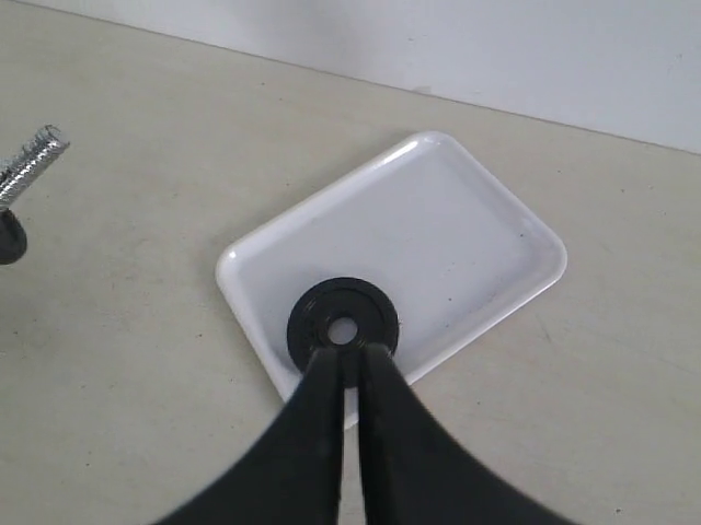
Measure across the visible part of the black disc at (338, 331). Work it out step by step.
Real span ≈ 9.5 cm
Opposite edges: (297, 366), (384, 294)
Apparent span = √((384 − 297)² + (366 − 294)²) = 113 px
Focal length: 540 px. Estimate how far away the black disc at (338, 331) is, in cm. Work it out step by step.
Distance = focal length × real span ÷ apparent span = 540 × 9.5 ÷ 113 = 45.4 cm
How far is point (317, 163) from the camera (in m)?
0.57
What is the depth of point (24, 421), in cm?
45.1
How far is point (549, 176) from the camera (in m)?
0.52
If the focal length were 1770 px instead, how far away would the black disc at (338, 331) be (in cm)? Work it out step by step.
Distance = focal length × real span ÷ apparent span = 1770 × 9.5 ÷ 113 = 148.8 cm
